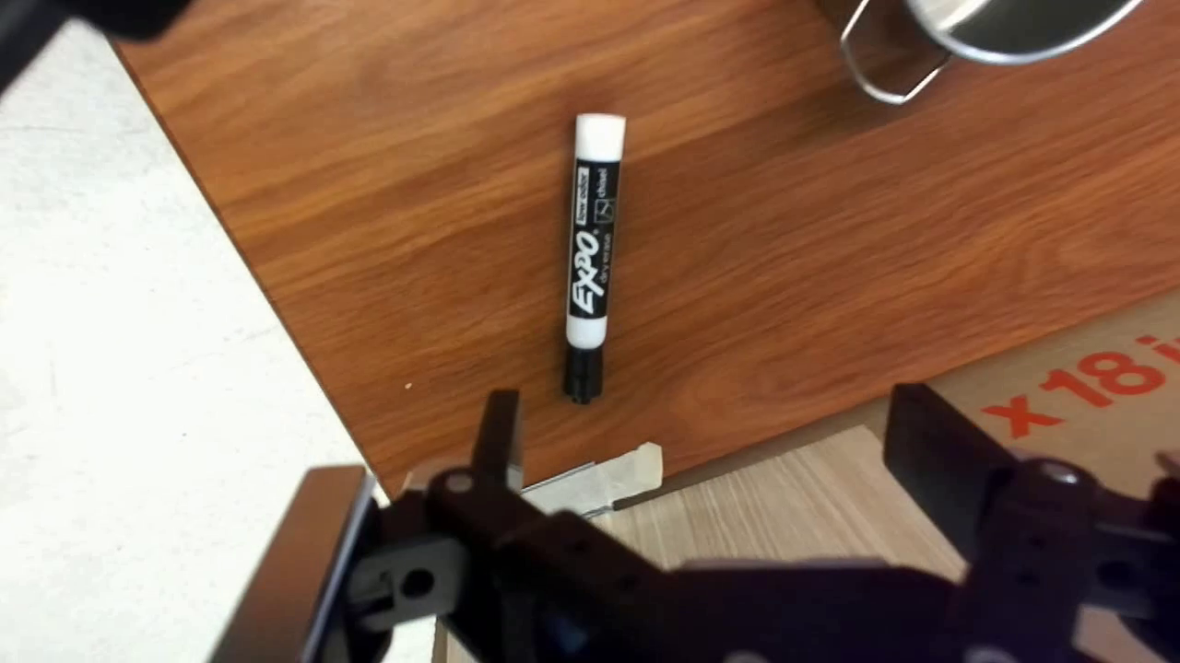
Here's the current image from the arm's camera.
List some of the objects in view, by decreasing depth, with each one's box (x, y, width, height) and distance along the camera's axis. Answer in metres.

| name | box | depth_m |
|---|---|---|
| light wooden board | [596, 426, 562, 237] | 0.295 |
| cardboard box | [930, 292, 250, 205] | 0.293 |
| black and white marker | [563, 114, 63, 290] | 0.248 |

